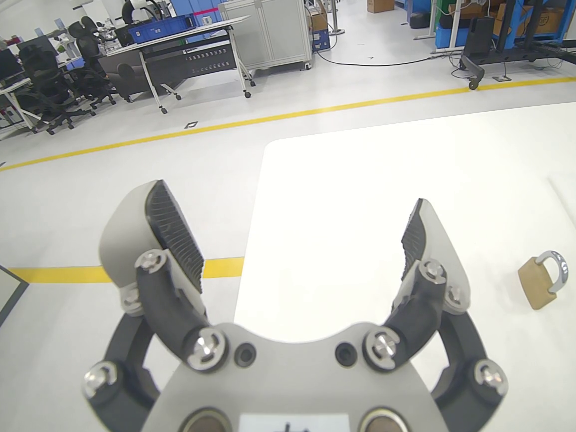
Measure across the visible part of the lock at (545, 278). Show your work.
Actual size ≈ 4.1 cm
Opposite edges: (536, 257), (555, 298)
Size in pixels = √((555 - 536)² + (298 - 257)²) = 45 px
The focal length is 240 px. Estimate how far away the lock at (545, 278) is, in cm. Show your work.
Depth = focal length × actual size / size in pixels = 240 × 4.1 / 45 = 21.9 cm
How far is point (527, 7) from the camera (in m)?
2.05
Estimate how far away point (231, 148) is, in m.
1.90
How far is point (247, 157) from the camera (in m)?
1.77
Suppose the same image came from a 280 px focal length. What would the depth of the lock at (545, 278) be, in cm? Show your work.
Depth = focal length × actual size / size in pixels = 280 × 4.1 / 45 = 25.5 cm
